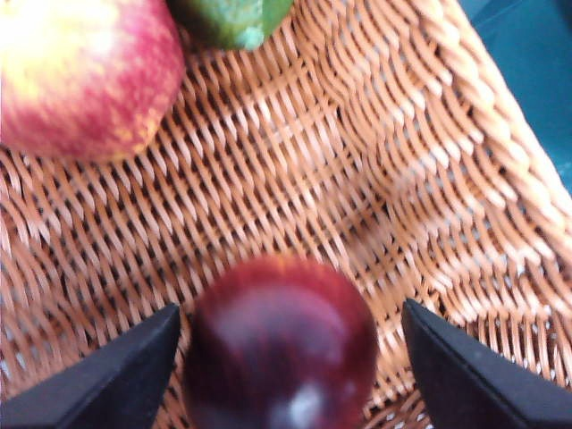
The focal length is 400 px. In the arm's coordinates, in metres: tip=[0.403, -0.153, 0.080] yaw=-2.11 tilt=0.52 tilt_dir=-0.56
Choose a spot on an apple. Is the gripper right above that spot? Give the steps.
Apple: at (85, 76)
Where the gripper would land: (295, 312)
Gap right in the image: about -0.056 m
Gap up in the image: about 0.063 m
Image right, in the arm's axes = (cos(yaw), sin(yaw)) = (cos(-2.11), sin(-2.11)) = (-0.513, -0.858)
Image up, in the arm's axes = (-sin(yaw), cos(yaw)) = (0.858, -0.513)
Move = gap right * image right + gap up * image up = -0.056 * (-0.513, -0.858) + 0.063 * (0.858, -0.513) = (0.083, 0.016) m
Goal = tip + move = (0.403, -0.153) + (0.083, 0.016) = (0.486, -0.137) m
Length of the move = sqrt(0.083^2 + 0.016^2) = 0.085 m
Lined up (within 0.02 m)? 0.085 >= 0.02, so no
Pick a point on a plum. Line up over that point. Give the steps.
Plum: at (279, 345)
Where the gripper would land: (295, 312)
Gap right in the image: about -0.005 m
Gap up in the image: about -0.007 m
Image right, in the arm's axes = (cos(yaw), sin(yaw)) = (cos(-2.11), sin(-2.11)) = (-0.513, -0.858)
Image up, in the arm's axes = (-sin(yaw), cos(yaw)) = (0.858, -0.513)
Move = gap right * image right + gap up * image up = -0.005 * (-0.513, -0.858) + (-0.007) * (0.858, -0.513) = (-0.003, 0.008) m
Goal = tip + move = (0.403, -0.153) + (-0.003, 0.008) = (0.400, -0.145) m
Length of the move = sqrt((-0.003)^2 + 0.008^2) = 0.009 m
Already lined up (within 0.02 m)? 0.009 < 0.02, so yes
